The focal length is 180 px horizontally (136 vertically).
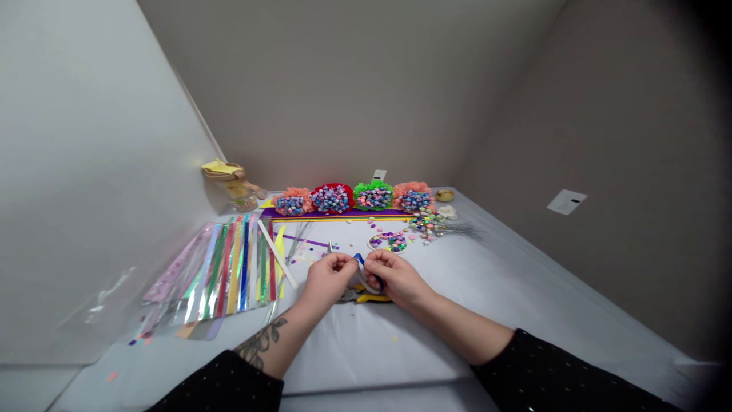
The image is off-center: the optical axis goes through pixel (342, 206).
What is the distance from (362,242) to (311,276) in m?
0.19

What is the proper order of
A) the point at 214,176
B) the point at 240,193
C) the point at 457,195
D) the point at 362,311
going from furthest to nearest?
the point at 457,195 → the point at 240,193 → the point at 214,176 → the point at 362,311

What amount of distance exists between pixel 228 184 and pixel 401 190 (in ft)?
1.56

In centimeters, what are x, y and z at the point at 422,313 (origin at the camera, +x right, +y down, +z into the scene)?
(11.2, 20.0, 25.2)

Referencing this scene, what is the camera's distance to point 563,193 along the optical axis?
1.207ft

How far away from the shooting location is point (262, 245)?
41.2 centimetres

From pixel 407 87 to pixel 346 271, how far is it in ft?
3.77

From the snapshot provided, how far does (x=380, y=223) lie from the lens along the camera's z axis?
19.35 inches

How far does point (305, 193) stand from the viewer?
19.91 inches

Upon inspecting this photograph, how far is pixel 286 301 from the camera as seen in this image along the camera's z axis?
0.32 meters

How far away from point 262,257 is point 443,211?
497 millimetres

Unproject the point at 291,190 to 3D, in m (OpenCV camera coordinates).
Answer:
(-0.141, -0.057, 0.500)

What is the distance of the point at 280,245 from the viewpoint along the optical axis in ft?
1.40

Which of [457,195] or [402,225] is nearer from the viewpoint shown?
[402,225]

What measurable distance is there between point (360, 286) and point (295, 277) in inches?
5.06

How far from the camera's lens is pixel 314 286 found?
0.853 ft

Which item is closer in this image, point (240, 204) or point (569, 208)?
point (569, 208)

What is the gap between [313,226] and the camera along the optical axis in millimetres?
489

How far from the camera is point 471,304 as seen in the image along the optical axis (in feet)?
1.02

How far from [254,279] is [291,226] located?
185 mm

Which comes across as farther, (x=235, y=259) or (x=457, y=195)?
(x=457, y=195)

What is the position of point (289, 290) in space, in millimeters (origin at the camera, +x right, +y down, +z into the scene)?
(-100, 210, 338)

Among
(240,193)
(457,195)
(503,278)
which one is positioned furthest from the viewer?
(457,195)
